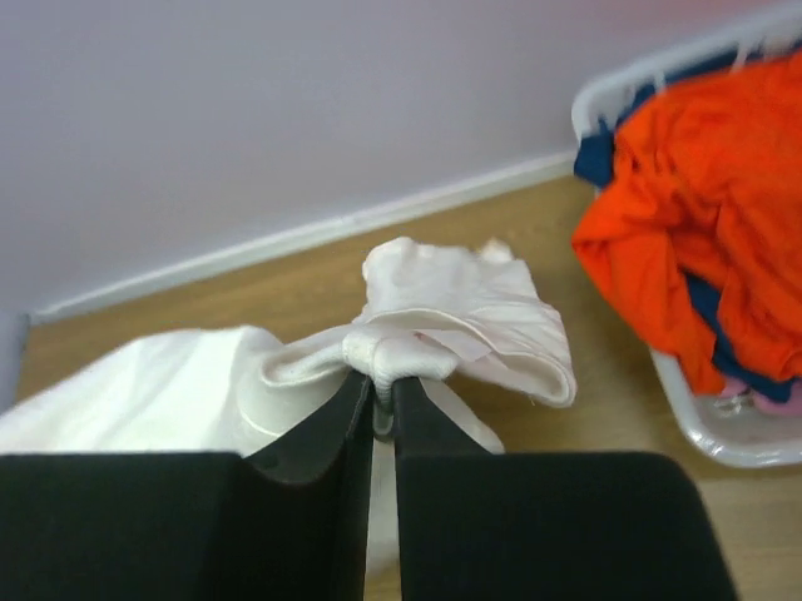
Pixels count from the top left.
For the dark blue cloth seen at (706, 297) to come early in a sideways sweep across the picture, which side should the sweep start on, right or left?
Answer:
Right
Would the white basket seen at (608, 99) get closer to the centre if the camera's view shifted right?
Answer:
Yes
